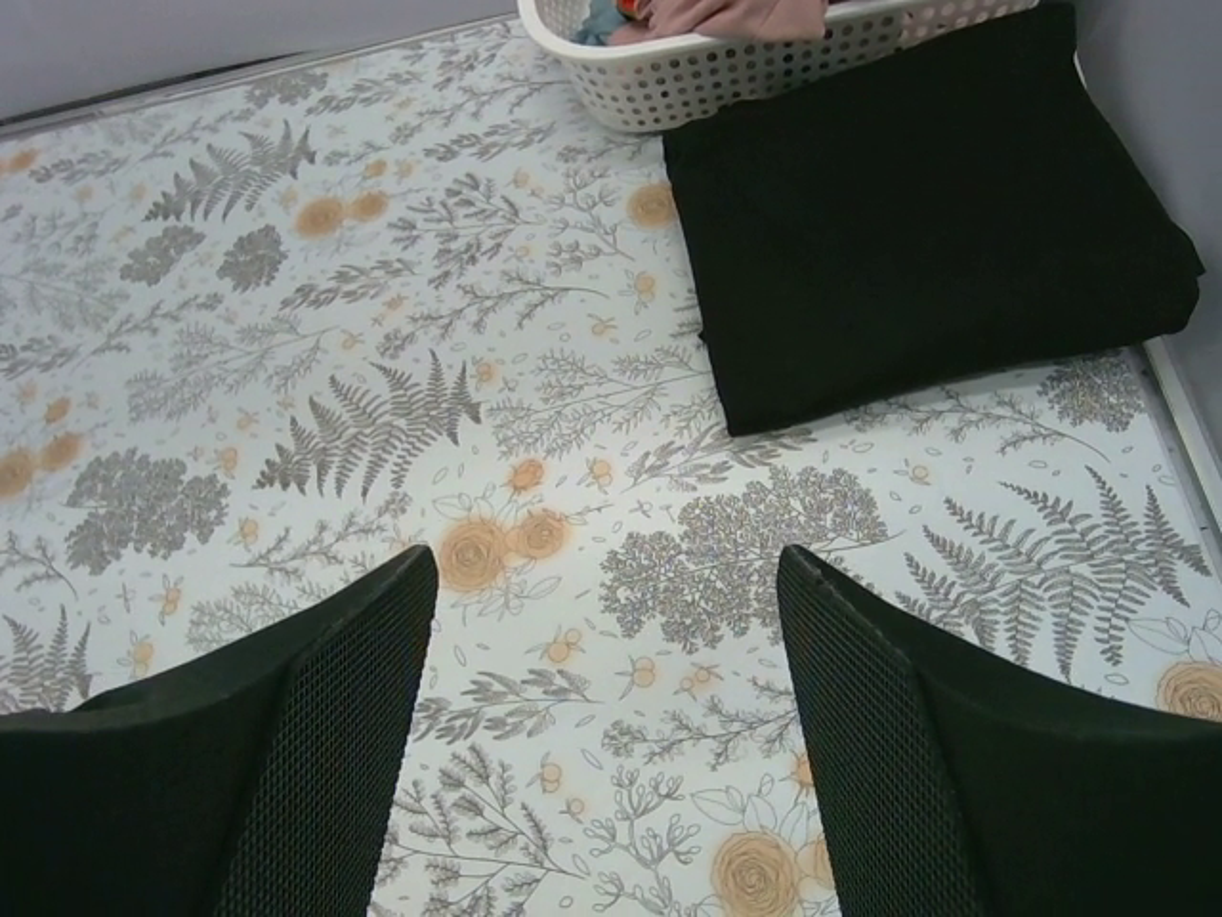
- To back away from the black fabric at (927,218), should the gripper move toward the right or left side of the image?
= left
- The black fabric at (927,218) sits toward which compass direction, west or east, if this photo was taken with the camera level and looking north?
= east
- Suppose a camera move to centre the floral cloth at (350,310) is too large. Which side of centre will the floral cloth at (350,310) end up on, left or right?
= right
